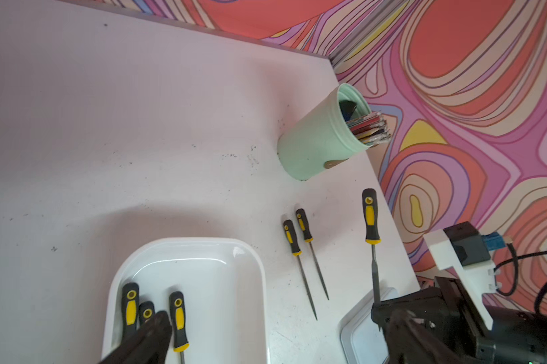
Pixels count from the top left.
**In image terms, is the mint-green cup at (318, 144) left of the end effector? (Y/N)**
N

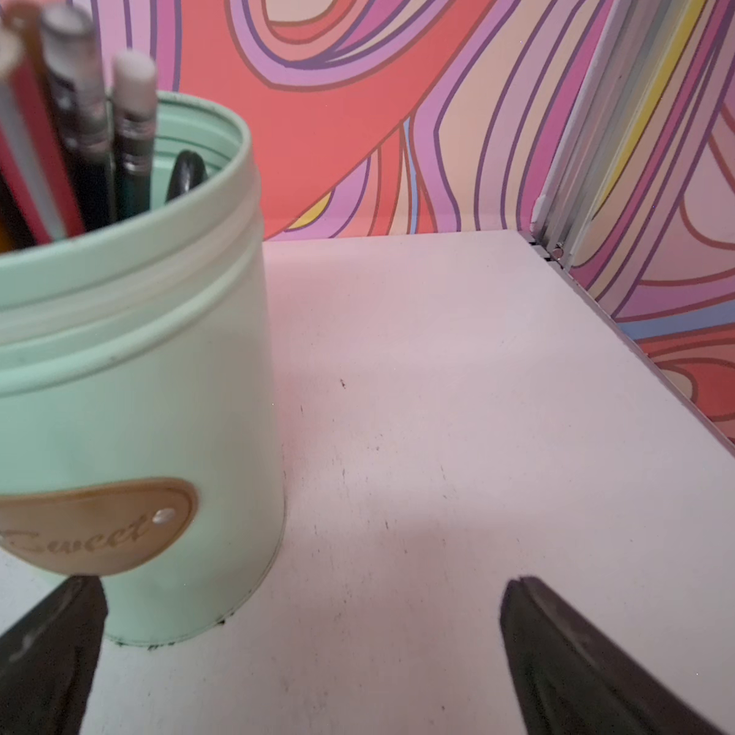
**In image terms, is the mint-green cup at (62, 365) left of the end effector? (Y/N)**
Y

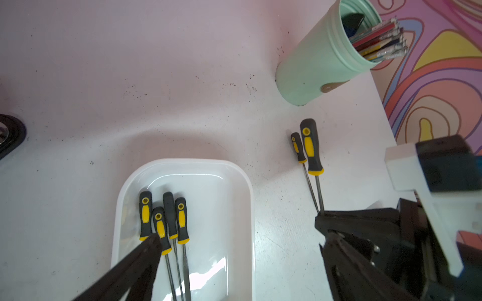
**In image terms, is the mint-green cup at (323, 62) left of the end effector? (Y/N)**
N

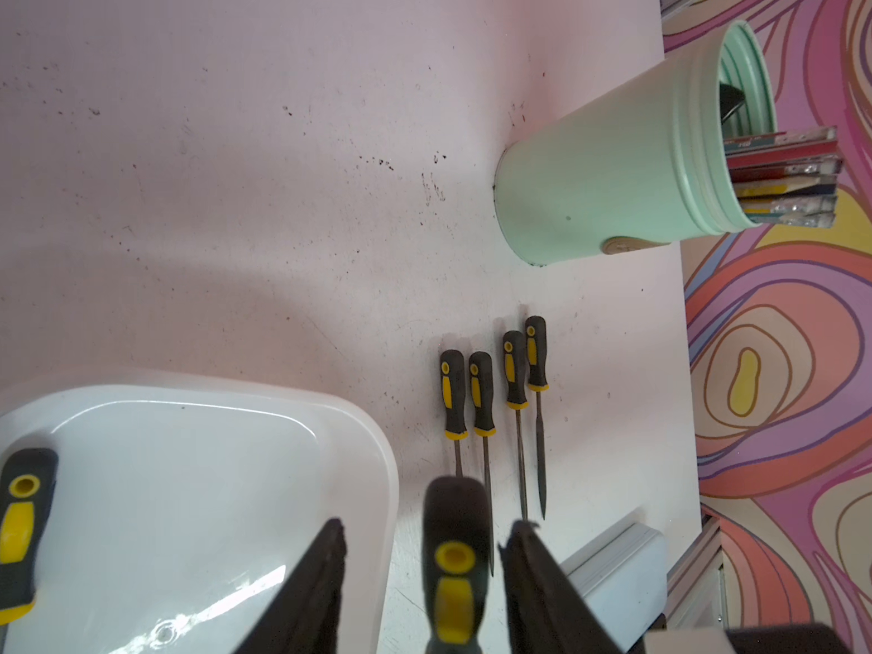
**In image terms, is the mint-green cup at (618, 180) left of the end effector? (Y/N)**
N

